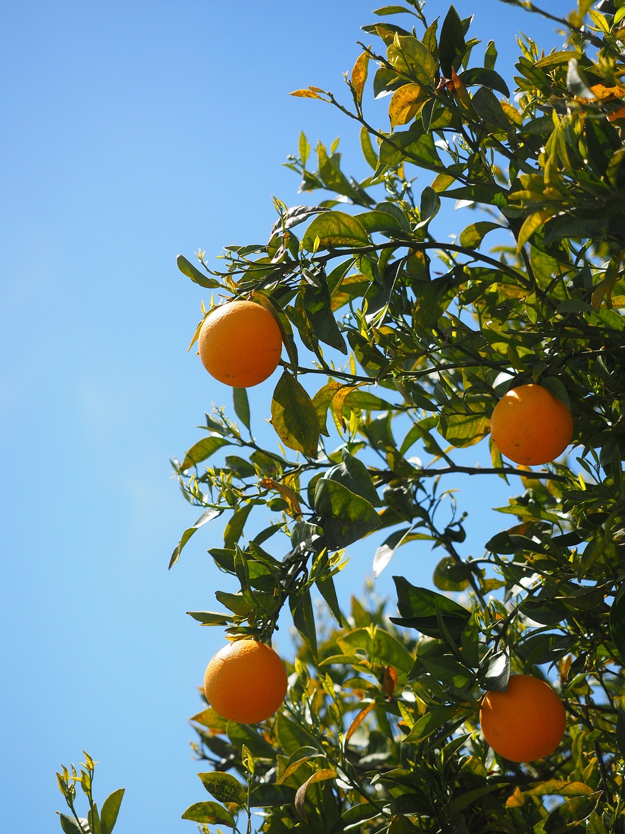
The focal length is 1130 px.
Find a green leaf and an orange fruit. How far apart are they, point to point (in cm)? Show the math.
Green leaf: at (295, 416), depth ≈ 99.5 cm
Orange fruit: at (245, 681), depth ≈ 96.7 cm
Difference in the image plane ≈ 23.1 cm
Depth difference = 99.5 - 96.7 = 2.8 cm
Distance = √(difference in the image plane² + depth difference²) = √(23.1² + 2.8²) = 23.3 cm
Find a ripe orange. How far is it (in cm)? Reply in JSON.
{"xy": [523, 719], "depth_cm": 97.2}
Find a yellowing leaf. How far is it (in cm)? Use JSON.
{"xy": [360, 75], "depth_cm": 105.9}
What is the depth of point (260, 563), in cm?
100.5
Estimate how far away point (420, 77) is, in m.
1.006
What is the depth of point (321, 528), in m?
0.991
